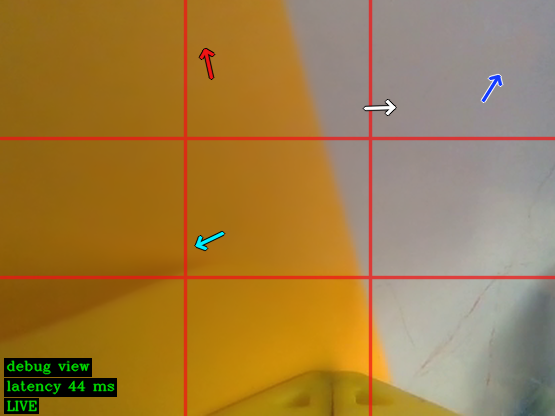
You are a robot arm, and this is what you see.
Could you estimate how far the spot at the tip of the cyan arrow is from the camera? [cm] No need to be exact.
7 cm.
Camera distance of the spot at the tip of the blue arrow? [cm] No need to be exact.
11 cm.
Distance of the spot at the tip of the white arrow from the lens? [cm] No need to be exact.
9 cm.
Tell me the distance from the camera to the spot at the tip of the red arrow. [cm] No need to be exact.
6 cm.
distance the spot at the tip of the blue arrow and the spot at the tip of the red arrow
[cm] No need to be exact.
7 cm.
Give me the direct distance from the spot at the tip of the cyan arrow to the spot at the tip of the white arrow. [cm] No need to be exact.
4 cm.
